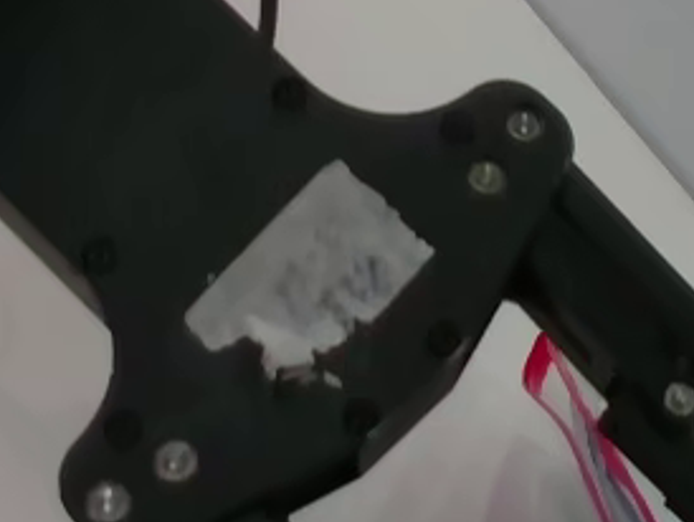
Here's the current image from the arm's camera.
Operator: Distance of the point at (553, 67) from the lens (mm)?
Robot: 652 millimetres.
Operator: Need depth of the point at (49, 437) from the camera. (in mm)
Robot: 390 millimetres.
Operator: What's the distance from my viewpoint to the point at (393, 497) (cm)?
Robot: 40.9 centimetres.
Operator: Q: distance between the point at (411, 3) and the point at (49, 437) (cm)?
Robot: 32.4 centimetres.
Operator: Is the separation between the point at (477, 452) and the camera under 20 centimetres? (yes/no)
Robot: No.
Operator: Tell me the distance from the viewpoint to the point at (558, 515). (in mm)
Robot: 423 millimetres.
